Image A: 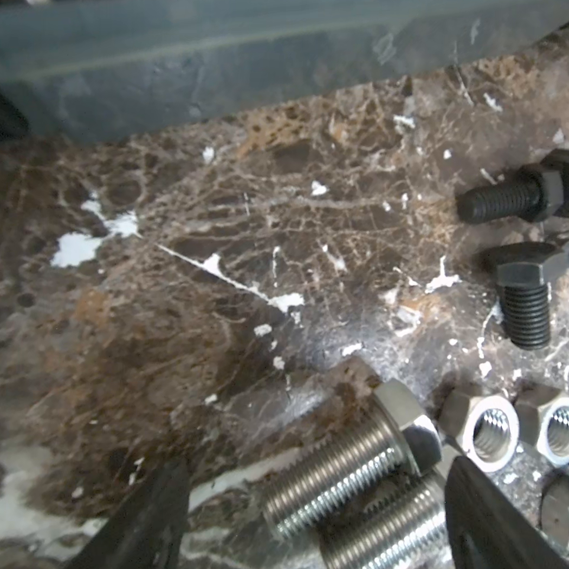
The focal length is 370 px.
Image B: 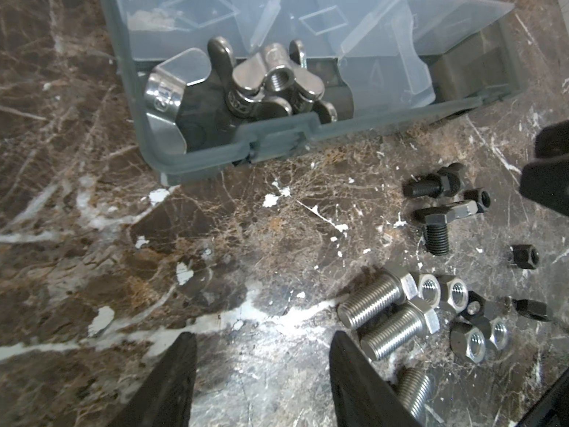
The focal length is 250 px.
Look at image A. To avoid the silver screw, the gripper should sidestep left.
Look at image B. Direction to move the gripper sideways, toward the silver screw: right.
